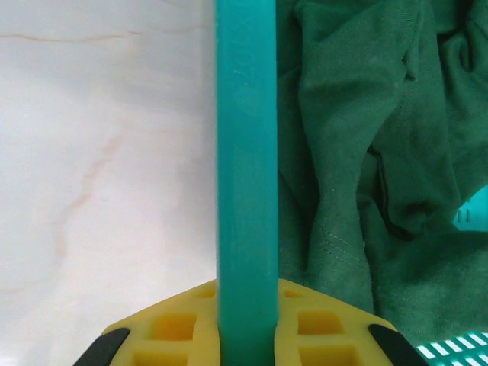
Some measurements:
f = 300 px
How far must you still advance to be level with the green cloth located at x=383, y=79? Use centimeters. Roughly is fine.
Roughly 10 cm.
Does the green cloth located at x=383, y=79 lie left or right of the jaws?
Should be right.
